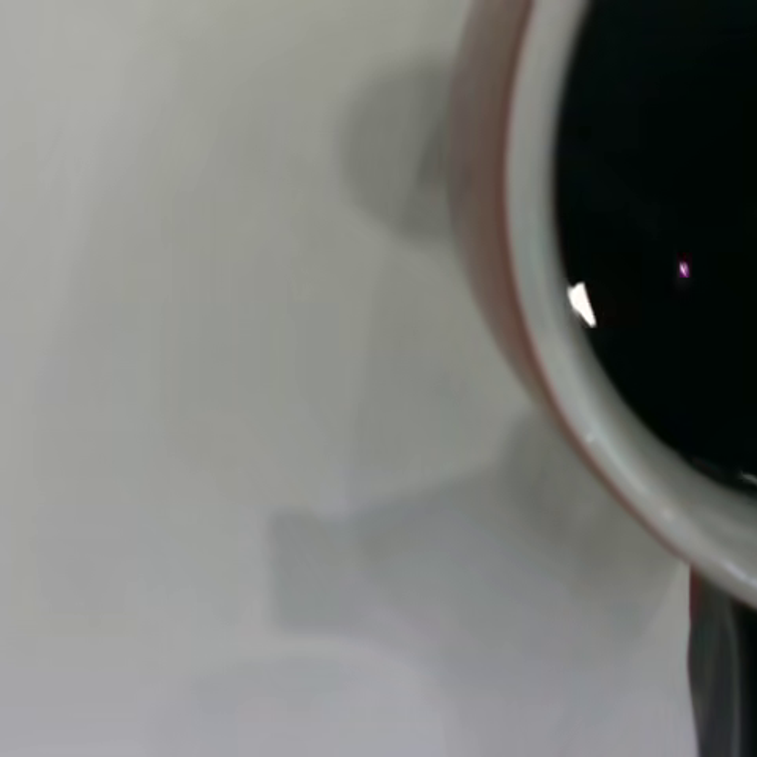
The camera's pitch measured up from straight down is 15 deg.
